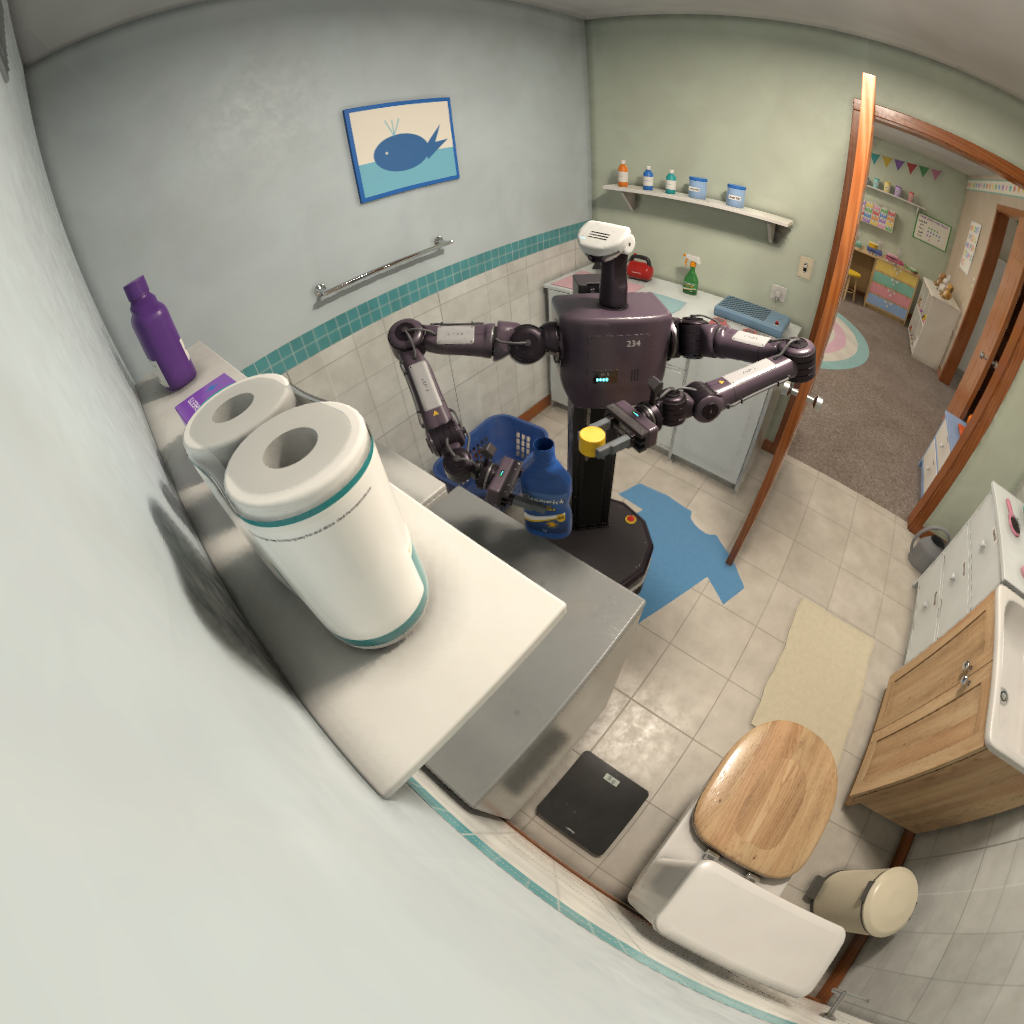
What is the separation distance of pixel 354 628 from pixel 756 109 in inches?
97.59

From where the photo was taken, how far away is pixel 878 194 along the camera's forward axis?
11.096 ft

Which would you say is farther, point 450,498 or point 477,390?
point 477,390

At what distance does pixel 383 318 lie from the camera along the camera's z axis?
63.73 inches

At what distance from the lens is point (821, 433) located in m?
2.543

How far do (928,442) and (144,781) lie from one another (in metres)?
4.230

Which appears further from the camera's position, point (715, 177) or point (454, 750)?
point (715, 177)

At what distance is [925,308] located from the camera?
311.1cm

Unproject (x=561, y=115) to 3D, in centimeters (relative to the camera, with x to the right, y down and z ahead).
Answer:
(25.4, -203.6, 163.0)

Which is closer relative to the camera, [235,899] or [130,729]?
[235,899]

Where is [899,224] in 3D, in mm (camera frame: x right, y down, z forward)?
(5229, -3879, 3430)

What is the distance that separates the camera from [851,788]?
3.815 ft

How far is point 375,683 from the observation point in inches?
14.22

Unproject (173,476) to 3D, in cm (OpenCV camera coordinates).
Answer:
(-56.6, -5.9, 59.2)

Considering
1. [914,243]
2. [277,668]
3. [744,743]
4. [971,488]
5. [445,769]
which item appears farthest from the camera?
[914,243]

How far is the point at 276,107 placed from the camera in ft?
2.710

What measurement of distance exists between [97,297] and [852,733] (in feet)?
10.089

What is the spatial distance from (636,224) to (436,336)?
1.846 m

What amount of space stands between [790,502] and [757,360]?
162.5 cm

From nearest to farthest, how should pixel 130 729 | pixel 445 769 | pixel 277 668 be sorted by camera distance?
pixel 130 729, pixel 277 668, pixel 445 769

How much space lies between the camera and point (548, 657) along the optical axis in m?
0.879

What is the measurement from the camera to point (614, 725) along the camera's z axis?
152.9 centimetres

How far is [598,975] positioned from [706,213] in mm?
2641
